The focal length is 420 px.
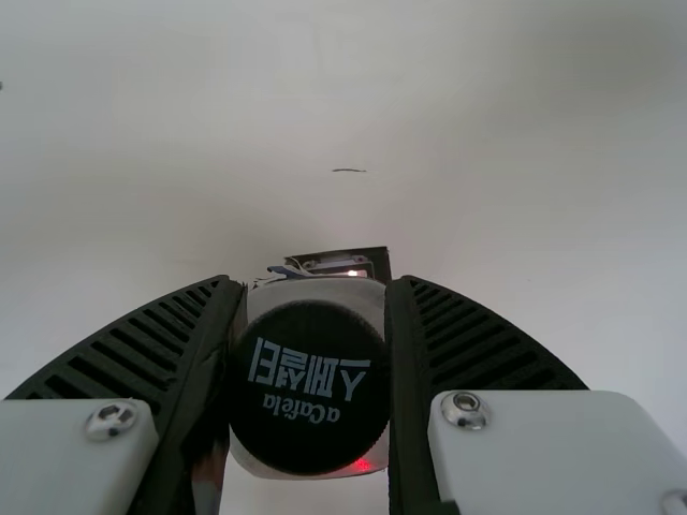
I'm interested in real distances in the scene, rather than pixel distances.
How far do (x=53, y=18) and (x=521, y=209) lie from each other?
0.369 meters

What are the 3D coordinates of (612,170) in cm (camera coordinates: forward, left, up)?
(29.9, -19.4, 5.8)

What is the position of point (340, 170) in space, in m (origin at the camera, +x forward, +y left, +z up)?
(0.295, 0.002, 0.057)

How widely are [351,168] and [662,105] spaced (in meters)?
0.237

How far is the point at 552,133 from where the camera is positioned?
302mm

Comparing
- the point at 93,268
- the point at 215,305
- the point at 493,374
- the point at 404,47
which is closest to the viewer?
the point at 493,374

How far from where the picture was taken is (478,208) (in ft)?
0.961

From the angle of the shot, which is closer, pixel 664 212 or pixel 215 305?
pixel 215 305

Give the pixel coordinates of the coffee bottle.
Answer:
(311,391)

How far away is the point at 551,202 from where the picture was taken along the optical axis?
0.295 m

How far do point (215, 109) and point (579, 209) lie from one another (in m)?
0.269

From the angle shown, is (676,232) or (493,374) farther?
(676,232)

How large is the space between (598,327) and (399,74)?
0.226 meters

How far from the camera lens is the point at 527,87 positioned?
0.307 metres

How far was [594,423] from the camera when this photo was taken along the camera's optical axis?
0.215 feet

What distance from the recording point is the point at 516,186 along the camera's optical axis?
0.296 meters

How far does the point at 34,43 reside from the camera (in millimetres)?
304

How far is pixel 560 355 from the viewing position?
0.279 m
